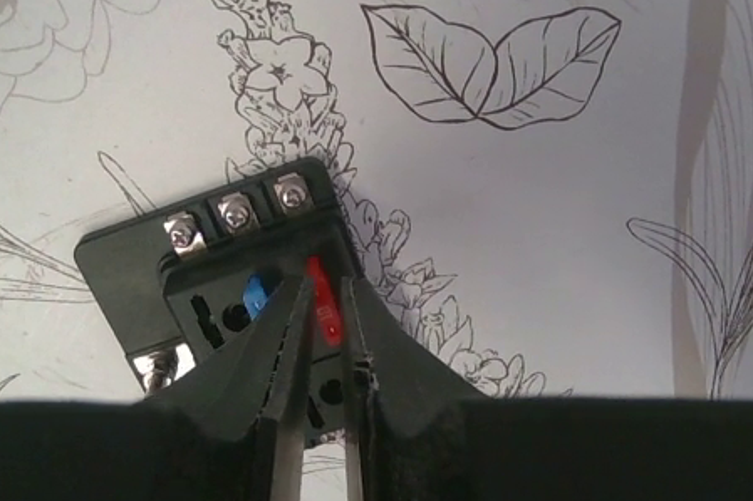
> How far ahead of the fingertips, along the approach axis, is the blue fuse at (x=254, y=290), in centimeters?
0.8 centimeters
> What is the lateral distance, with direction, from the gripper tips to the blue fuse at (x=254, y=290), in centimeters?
left: 1.5 centimeters
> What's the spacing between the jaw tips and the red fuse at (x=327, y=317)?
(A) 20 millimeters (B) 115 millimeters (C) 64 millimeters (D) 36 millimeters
(A) 20 millimeters
